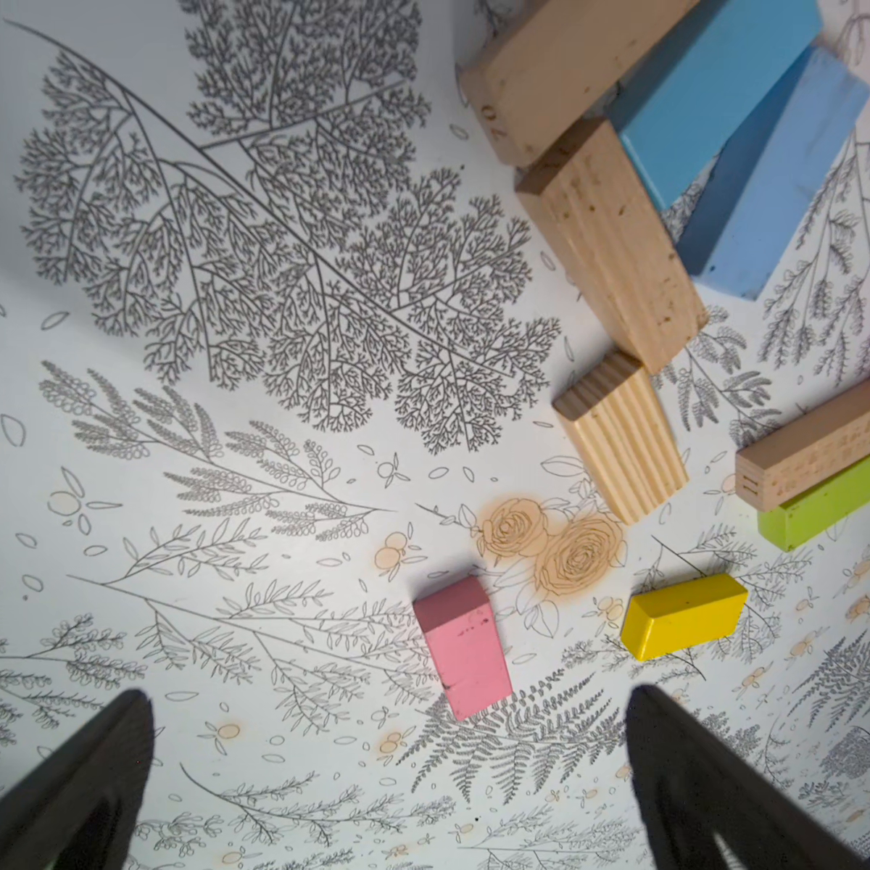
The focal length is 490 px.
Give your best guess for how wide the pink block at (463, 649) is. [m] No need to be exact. 0.03 meters.
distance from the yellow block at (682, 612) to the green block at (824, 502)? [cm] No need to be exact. 8 centimeters.
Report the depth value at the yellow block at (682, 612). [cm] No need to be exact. 23 centimeters.
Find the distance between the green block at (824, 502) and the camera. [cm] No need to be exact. 22 centimeters.
